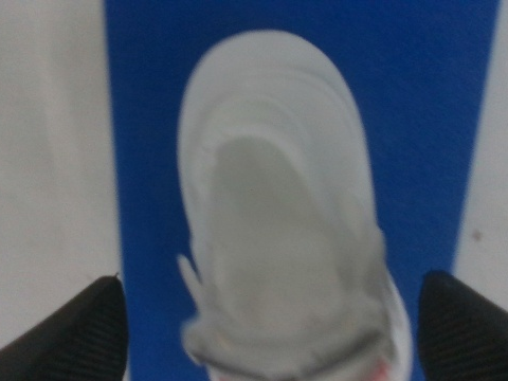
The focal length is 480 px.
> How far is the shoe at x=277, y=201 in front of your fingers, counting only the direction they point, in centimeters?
2.7 cm.
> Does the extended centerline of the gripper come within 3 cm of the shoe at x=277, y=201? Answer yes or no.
Yes.
